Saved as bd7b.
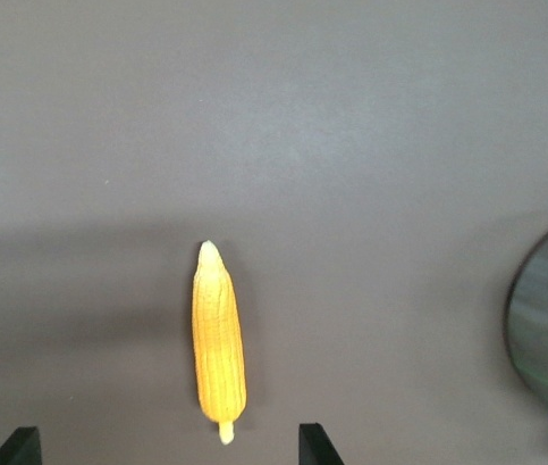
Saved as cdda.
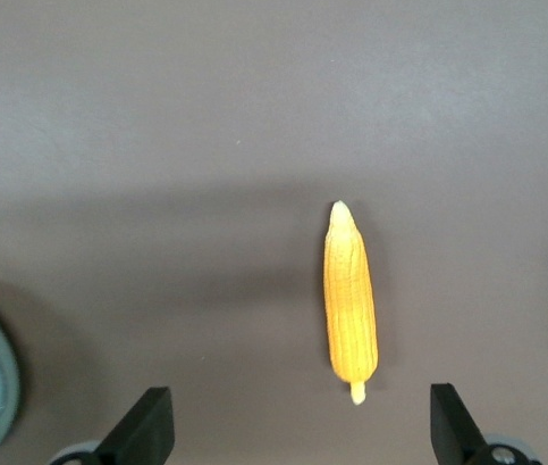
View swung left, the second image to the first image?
no
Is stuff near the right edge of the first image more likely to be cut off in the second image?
yes
